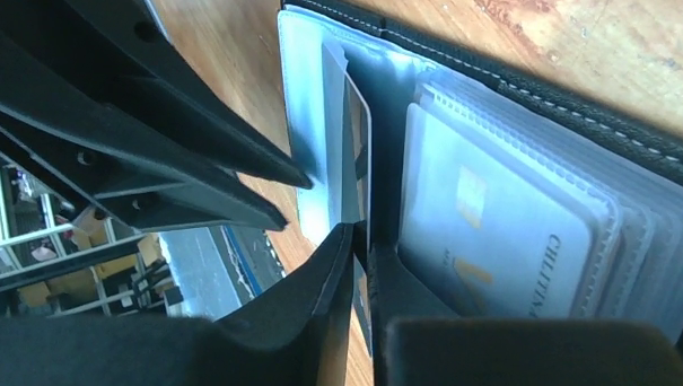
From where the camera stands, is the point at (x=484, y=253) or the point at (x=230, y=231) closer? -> The point at (x=484, y=253)
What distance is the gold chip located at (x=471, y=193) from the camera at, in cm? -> 9.6 cm
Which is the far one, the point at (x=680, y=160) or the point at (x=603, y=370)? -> The point at (x=680, y=160)
